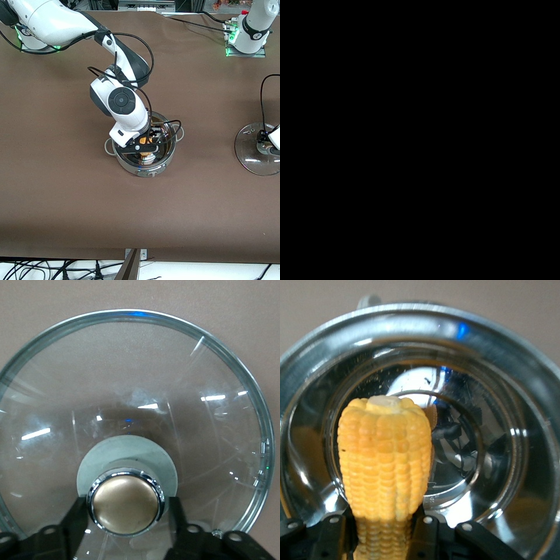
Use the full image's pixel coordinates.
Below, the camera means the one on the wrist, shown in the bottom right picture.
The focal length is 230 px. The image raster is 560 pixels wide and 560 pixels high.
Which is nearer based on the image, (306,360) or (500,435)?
(306,360)

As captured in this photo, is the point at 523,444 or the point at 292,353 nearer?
the point at 292,353

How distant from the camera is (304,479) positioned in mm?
182

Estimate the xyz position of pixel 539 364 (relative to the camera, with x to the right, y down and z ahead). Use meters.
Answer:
(0.070, -0.033, 0.138)

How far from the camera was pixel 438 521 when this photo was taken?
0.117m

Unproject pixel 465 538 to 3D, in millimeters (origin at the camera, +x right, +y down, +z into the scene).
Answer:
(20, 54, 103)

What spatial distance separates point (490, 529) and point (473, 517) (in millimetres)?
20

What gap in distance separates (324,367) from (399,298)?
0.533 ft

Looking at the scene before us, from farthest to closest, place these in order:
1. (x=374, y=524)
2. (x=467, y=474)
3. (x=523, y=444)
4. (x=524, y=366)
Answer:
(x=467, y=474)
(x=523, y=444)
(x=524, y=366)
(x=374, y=524)

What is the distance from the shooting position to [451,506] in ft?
0.800

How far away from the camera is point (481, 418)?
8.97 inches

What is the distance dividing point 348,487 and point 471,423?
0.499 feet

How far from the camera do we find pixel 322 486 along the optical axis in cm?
19.7

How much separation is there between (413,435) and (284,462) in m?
0.115

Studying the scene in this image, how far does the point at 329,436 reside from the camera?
0.653 ft

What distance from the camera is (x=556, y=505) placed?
6.99 inches

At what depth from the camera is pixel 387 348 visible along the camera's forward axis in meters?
0.155
